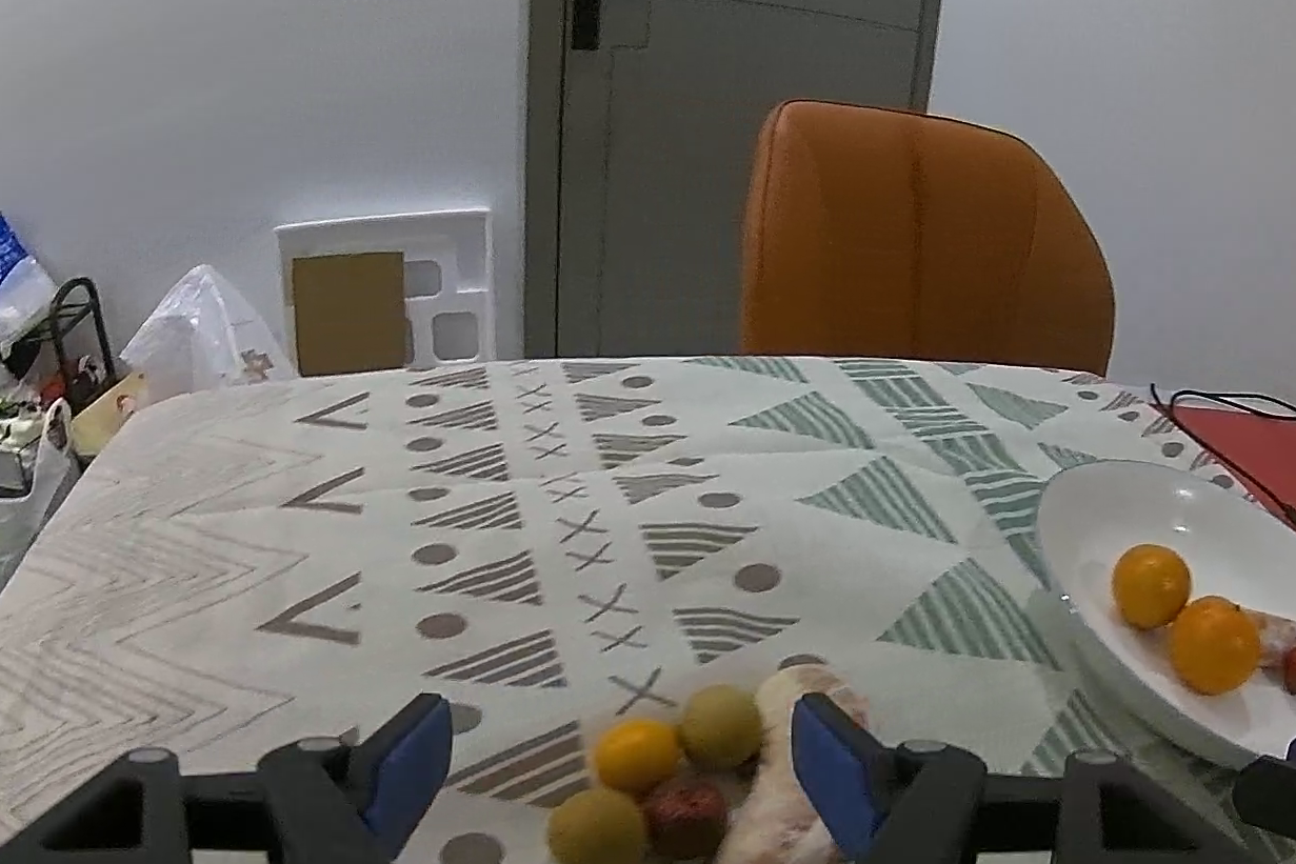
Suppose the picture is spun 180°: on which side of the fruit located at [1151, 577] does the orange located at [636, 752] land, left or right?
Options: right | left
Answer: right
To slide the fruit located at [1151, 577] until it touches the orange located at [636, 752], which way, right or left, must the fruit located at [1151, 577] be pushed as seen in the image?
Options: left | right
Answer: left
